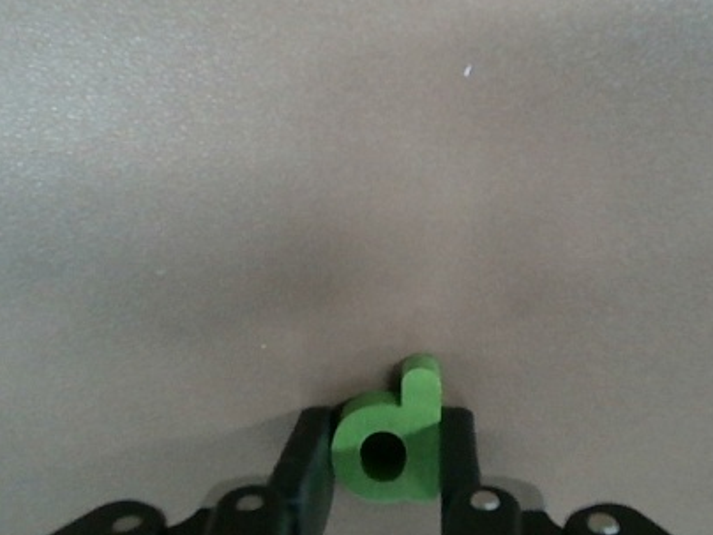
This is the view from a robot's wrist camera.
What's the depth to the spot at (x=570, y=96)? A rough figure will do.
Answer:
approx. 14 cm
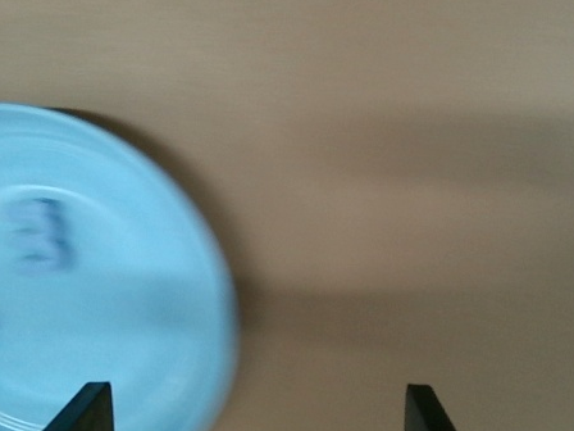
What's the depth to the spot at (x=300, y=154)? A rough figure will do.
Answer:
approx. 24 cm
